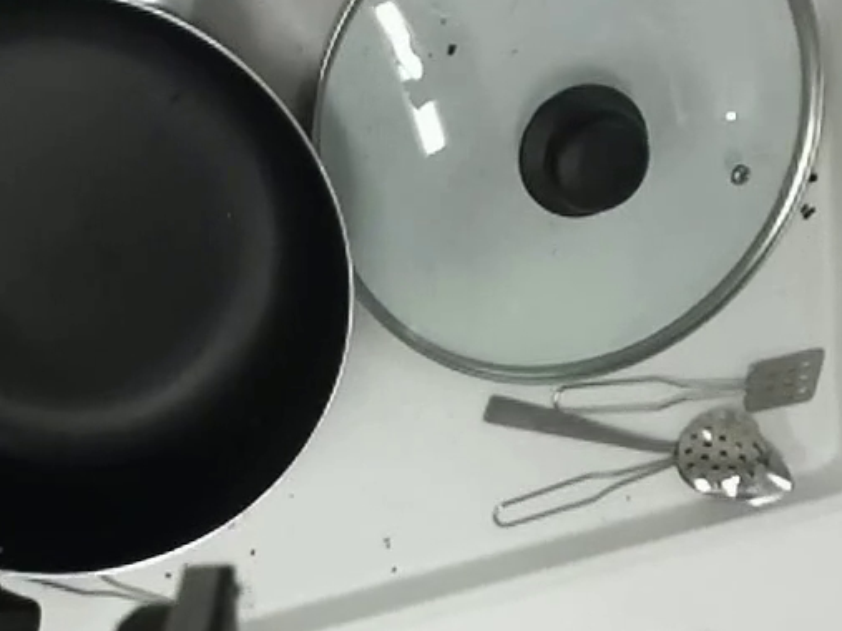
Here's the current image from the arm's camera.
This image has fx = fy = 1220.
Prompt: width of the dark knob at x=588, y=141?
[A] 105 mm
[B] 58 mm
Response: B

